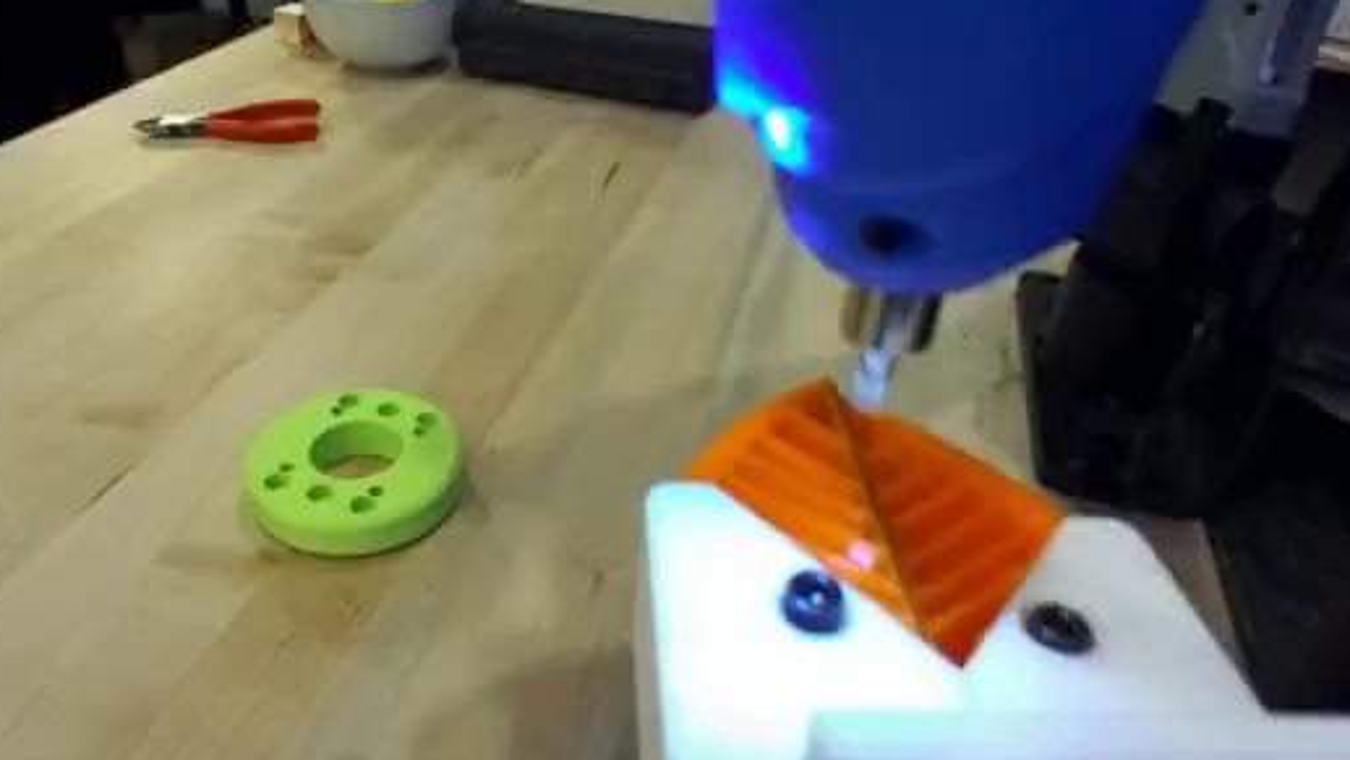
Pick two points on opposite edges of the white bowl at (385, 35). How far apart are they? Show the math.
True size: about 12.2 cm
Opposite edges: (306, 11), (453, 11)
Size in the image = 453 - 306 = 147 px
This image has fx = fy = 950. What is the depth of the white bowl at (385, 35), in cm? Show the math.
Depth = focal length * true size / size in the image = 950 * 12.2 / 147 = 78.8 cm
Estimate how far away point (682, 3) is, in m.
0.791
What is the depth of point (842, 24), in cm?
8.0
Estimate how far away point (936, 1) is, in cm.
7.7
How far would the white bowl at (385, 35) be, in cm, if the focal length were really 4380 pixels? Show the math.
Depth = focal length * true size / size in the image = 4380 * 12.2 / 147 = 363.5 cm
